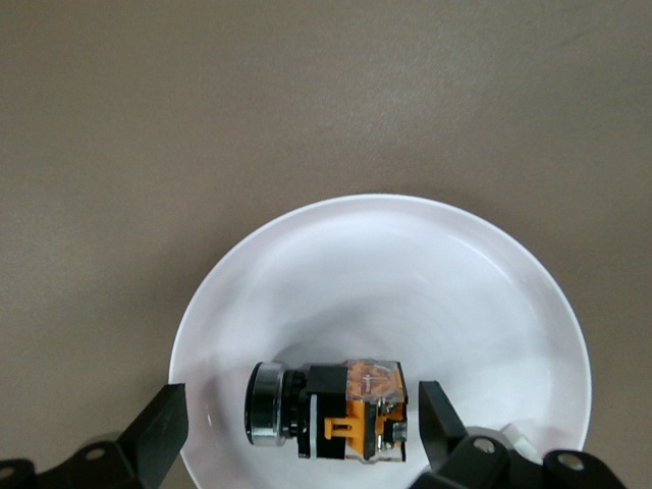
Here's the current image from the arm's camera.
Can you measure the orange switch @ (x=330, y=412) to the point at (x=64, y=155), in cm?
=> about 16.6 centimeters
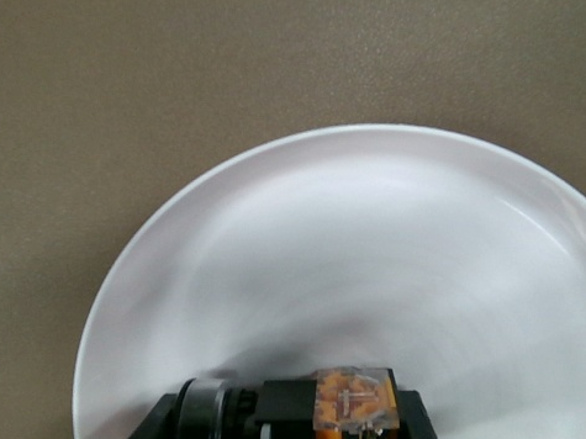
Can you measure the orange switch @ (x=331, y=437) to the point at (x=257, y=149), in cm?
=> about 8.1 centimeters
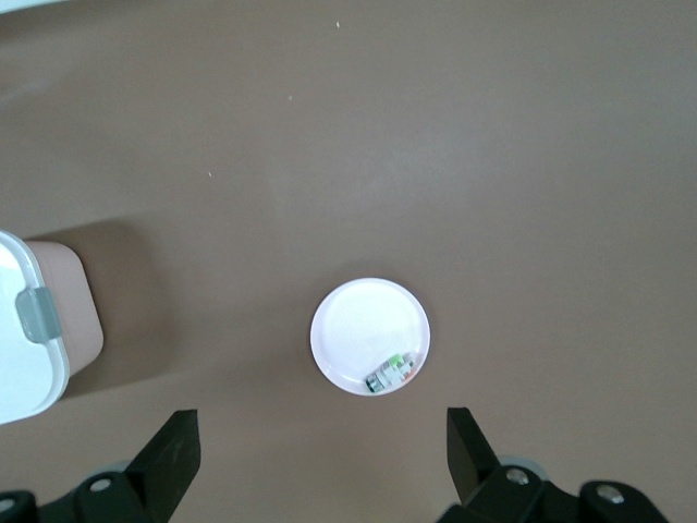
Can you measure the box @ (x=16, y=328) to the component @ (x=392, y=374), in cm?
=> about 49.7 centimeters
